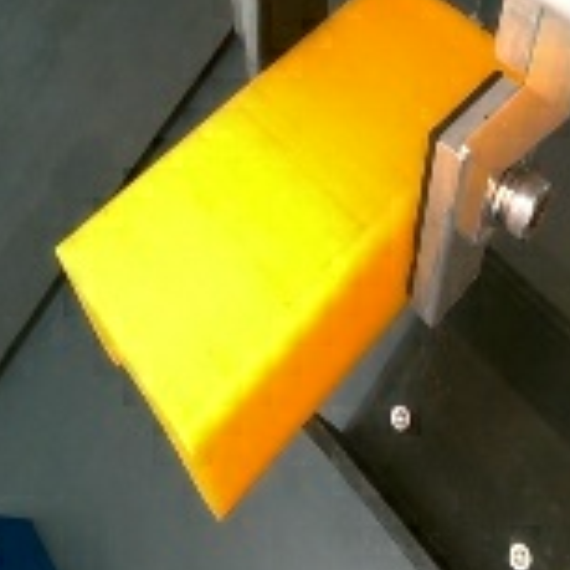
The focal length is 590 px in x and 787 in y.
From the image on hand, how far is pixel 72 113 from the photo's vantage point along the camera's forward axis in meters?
0.397

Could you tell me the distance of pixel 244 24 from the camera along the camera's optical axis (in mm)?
152

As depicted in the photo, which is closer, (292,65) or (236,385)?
(236,385)

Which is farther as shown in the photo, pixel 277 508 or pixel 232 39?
pixel 232 39

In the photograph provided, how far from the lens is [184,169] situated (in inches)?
5.31

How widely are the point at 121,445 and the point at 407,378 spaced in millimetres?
183

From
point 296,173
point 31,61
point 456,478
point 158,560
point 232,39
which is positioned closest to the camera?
point 296,173

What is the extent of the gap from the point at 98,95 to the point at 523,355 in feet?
0.965

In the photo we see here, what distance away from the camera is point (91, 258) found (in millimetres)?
125

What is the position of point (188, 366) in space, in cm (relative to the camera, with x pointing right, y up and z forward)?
(-1.8, -1.2, 11.3)

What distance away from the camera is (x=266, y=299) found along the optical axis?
0.118 meters

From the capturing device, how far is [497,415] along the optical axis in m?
0.283

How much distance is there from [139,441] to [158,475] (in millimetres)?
22

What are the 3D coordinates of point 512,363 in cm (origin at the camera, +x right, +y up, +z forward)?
(11.2, -2.9, 28.0)

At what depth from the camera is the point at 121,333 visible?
0.383 feet

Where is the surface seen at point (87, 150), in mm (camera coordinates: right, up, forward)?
(-132, 67, 403)

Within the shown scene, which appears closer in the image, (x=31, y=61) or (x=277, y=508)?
(x=277, y=508)

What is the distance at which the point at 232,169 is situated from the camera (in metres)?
0.134

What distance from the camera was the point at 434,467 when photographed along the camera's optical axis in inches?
11.33

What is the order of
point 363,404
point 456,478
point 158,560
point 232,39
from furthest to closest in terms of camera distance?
point 232,39 → point 158,560 → point 363,404 → point 456,478

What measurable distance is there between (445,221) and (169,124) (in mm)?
332

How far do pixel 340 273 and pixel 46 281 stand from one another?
340 mm

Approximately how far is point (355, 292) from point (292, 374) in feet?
0.063
